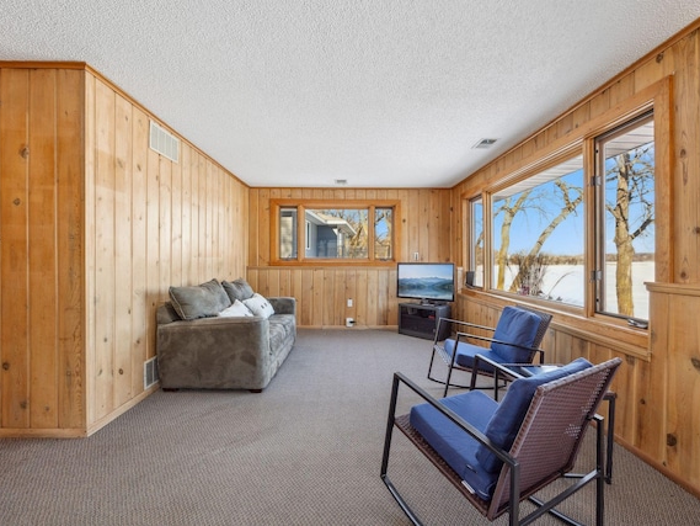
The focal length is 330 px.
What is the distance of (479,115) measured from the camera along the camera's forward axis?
9.11 feet

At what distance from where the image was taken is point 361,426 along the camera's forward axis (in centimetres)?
238

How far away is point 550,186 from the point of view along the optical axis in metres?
3.33

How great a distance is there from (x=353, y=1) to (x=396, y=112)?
1.23 metres

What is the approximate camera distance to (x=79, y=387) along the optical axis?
2.28 m

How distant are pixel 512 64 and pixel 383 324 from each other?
4.23 meters

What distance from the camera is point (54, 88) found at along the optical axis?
227 centimetres

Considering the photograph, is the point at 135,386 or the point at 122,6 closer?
the point at 122,6

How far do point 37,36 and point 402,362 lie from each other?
153 inches

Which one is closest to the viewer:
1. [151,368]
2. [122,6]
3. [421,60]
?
[122,6]

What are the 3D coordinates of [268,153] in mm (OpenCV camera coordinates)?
(-941, -1278, 3889)

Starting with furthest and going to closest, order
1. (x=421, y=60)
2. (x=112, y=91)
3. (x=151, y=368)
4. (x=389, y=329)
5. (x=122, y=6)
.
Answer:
1. (x=389, y=329)
2. (x=151, y=368)
3. (x=112, y=91)
4. (x=421, y=60)
5. (x=122, y=6)

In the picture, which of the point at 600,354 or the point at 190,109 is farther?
the point at 190,109

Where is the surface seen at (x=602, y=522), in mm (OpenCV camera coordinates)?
(1063, 1092, 1358)

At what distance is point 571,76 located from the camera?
218 cm

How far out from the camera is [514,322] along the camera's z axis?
2.71 meters

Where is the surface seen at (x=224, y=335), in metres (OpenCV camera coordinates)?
(-1.11, 0.64, 2.96)

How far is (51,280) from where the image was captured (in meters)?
2.28

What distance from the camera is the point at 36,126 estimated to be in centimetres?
228

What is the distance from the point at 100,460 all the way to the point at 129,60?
8.10 ft

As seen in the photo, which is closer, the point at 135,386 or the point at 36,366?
the point at 36,366

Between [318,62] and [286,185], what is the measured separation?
3.54m

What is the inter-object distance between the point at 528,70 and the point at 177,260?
3.46 metres
